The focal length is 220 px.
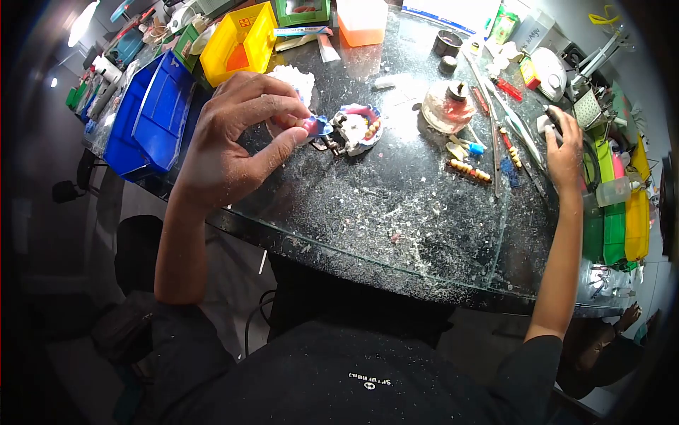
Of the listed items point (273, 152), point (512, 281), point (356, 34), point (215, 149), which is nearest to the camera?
point (215, 149)

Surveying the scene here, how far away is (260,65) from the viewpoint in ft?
1.007

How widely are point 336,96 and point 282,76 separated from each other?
0.090 metres

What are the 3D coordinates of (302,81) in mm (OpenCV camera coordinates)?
(-62, -182, 272)

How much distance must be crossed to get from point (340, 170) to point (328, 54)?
22.3cm

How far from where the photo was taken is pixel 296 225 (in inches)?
10.96

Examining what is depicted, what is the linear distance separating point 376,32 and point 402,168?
26.0cm

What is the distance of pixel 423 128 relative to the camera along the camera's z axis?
0.966 ft

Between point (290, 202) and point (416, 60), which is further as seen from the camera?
point (416, 60)

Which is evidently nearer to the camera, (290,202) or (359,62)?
(290,202)

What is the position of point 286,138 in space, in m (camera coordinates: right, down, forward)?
(-0.046, -0.055, 0.162)

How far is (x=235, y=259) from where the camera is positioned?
1025 millimetres

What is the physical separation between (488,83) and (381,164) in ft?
0.918

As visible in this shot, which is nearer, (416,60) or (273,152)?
(273,152)

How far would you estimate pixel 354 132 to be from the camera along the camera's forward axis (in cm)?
27.7

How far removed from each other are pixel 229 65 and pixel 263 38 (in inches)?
3.18

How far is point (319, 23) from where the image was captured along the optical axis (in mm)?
334

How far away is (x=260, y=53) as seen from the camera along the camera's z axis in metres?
0.292

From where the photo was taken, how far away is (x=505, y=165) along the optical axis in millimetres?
280

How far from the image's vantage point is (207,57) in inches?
9.61

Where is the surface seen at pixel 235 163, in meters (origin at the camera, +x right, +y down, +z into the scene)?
(-0.080, -0.032, 0.141)

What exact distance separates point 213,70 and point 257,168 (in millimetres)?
294

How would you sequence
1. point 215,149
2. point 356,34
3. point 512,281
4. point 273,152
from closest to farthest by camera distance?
point 215,149 → point 273,152 → point 512,281 → point 356,34
